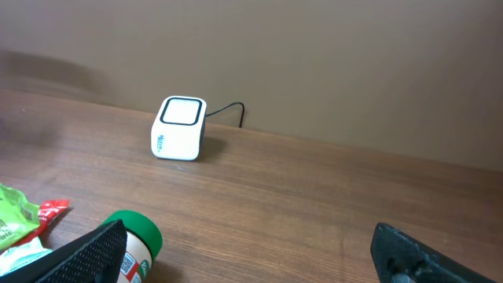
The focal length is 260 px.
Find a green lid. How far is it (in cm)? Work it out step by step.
Position in the image: (138, 224)
Edges: (115, 212), (160, 247)
Apparent span = sqrt((160 - 115)^2 + (247 - 212)^2) = 57 px
Physical span ≈ 5.8 cm
Distance = focal length * physical span / apparent span = 260 * 5.8 / 57 = 26.5 cm
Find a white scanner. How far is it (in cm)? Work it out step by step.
Position in the image: (178, 123)
Edges: (152, 125), (203, 130)
Apparent span = sqrt((203 - 152)^2 + (130 - 125)^2) = 51 px
Physical span ≈ 9.4 cm
Distance = focal length * physical span / apparent span = 260 * 9.4 / 51 = 47.9 cm
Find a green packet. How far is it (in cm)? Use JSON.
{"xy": [20, 222], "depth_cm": 28.5}
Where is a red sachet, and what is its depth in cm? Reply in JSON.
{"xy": [53, 207], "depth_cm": 33.4}
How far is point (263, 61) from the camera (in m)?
0.566
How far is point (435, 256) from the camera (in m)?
0.067
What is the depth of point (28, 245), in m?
0.263
